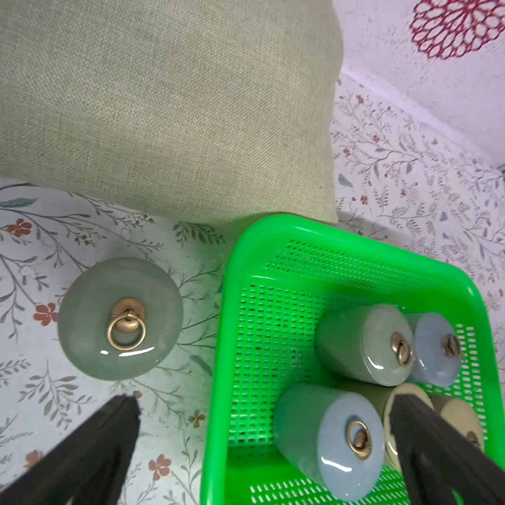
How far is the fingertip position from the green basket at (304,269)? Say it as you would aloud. Twenty-four centimetres
